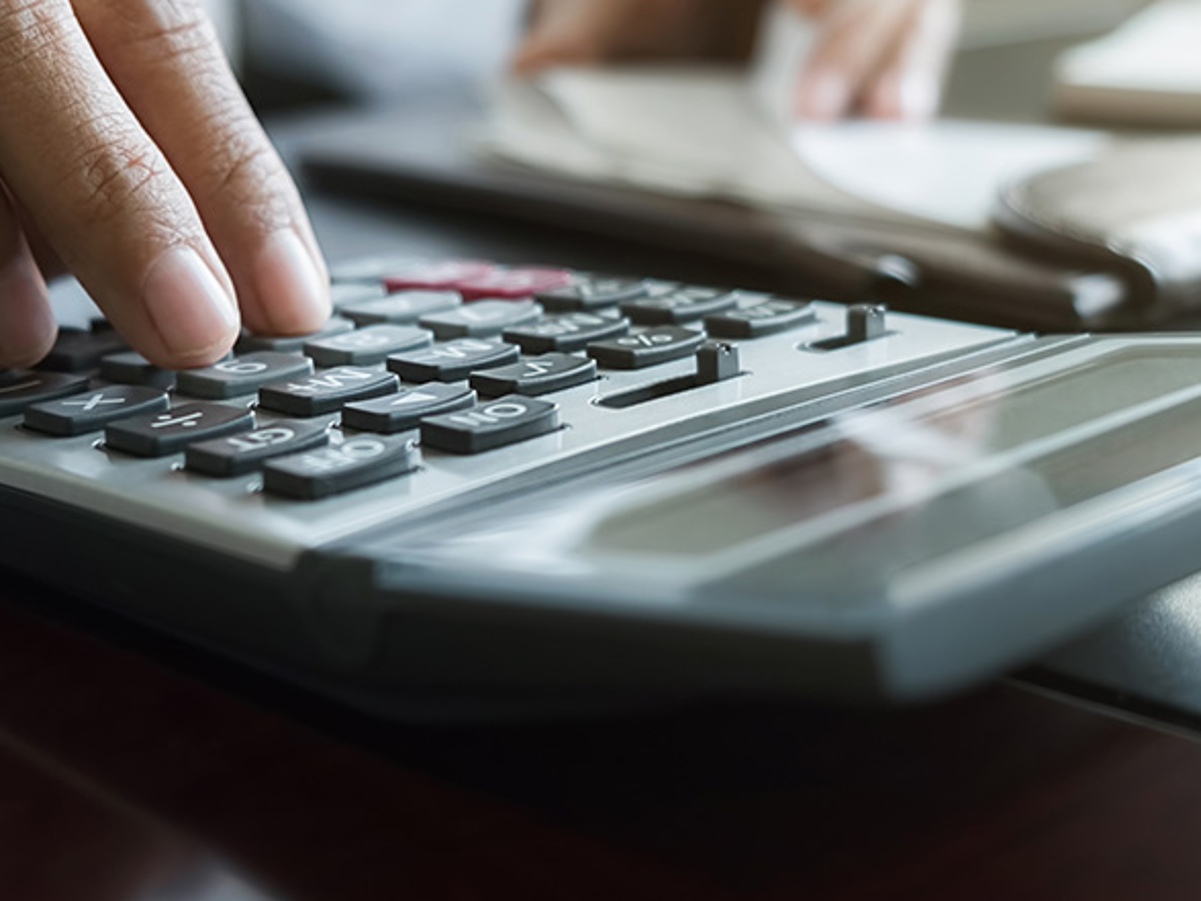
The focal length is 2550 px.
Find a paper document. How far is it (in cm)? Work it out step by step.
Pixel: (760, 150)
Edges: (491, 115), (1099, 146)
Apparent span = sqrt((1099 - 491)^2 + (146 - 115)^2) = 609 px
True span: about 10.6 cm
Depth = focal length * true span / apparent span = 2550 * 10.6 / 609 = 44.4 cm
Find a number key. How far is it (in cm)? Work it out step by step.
Pixel: (174, 428)
Edges: (103, 442), (254, 413)
Apparent span = sqrt((254 - 103)^2 + (442 - 413)^2) = 154 px
True span: about 1.5 cm
Depth = focal length * true span / apparent span = 2550 * 1.5 / 154 = 24.8 cm
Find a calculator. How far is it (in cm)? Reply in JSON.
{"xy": [634, 481], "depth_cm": 23.2}
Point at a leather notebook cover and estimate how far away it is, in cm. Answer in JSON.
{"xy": [1030, 242], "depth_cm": 34.6}
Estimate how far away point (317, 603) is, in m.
0.218
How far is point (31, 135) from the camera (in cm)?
28.8
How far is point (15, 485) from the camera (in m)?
0.251
